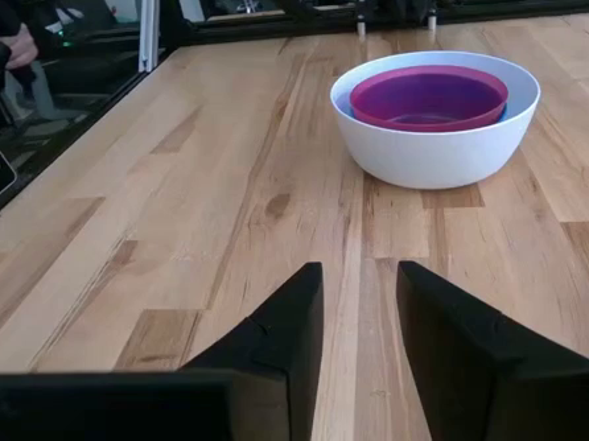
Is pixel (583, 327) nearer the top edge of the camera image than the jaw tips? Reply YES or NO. NO.
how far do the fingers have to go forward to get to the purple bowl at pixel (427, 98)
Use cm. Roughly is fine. 30cm.
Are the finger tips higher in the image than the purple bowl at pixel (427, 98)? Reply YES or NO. NO.
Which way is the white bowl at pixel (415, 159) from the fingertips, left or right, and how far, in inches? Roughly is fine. 2in right.
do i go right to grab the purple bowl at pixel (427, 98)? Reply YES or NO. YES.
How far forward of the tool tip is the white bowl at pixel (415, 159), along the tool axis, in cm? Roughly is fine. 19cm.
